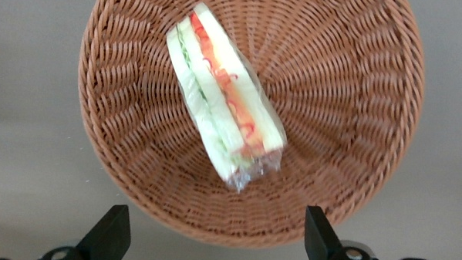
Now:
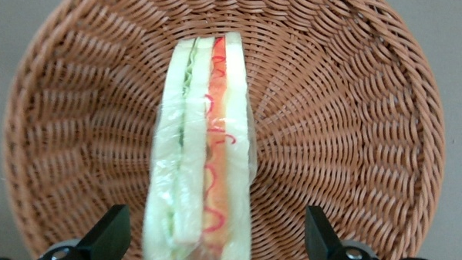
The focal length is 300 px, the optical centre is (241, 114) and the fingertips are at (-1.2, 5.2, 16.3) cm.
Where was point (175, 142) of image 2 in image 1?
[200, 98]
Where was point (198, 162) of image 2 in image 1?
[219, 101]
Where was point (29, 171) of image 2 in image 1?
[114, 152]
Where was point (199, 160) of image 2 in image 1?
[219, 100]
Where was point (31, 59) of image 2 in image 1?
[84, 75]
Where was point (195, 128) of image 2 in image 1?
[208, 83]
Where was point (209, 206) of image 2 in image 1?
[241, 123]
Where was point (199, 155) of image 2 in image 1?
[218, 97]
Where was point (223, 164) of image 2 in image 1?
[236, 94]
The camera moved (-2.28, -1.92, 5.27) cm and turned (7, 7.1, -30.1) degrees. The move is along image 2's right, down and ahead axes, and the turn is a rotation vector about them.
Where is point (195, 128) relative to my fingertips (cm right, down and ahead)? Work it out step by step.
Same point in image 1: (208, 83)
Lens distortion: small
Without the rotation = (208, 83) rotated by (-7, -7.1, 30.1) degrees = (183, 96)
Disparity in y = 96 - 128 = -32 px
Pixels from centre = 96 - 114 = -18 px
Depth = (focal length × move down - pixels from centre × move ahead) / disparity = (300 × (-1.92) - (-18) × 5.27) / (-32) = (-576 - (-94.86)) / (-32) = -481.14 / (-32) = 15.0 cm
Right of the camera = (x - centre x) × depth / focal length = (195 - 241) × 15.0 / 300 = -2.3 cm
Down from the camera = (y - centre y) × depth / focal length = (128 - 114) × 15.0 / 300 = 0.7 cm
Offset = (right, down, depth) - fingertips = (-2.3, 0.7, 15.0) - (-1.2, 5.2, 16.3) = (-1.1, -4.5, -1.3) cm
Between the fingers? no
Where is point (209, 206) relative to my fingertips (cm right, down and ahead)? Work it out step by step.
Same point in image 1: (241, 123)
Lens distortion: small
Without the rotation = (241, 123) rotated by (-7, -7.1, 30.1) degrees = (191, 148)
Disparity in y = 148 - 206 = -58 px
Pixels from centre = 148 - 114 = 34 px
Depth = (focal length × move down - pixels from centre × move ahead) / disparity = (300 × (-1.92) - 34 × 5.27) / (-58) = (-576 - 179.18) / (-58) = -755.18 / (-58) = 13.0 cm
Right of the camera = (x - centre x) × depth / focal length = (209 - 241) × 13.0 / 300 = -1.4 cm
Down from the camera = (y - centre y) × depth / focal length = (206 - 114) × 13.0 / 300 = 4.0 cm
Offset = (right, down, depth) - fingertips = (-1.4, 4.0, 13.0) - (-1.2, 5.2, 16.3) = (-0.2, -1.2, -3.3) cm
Between the fingers? maybe
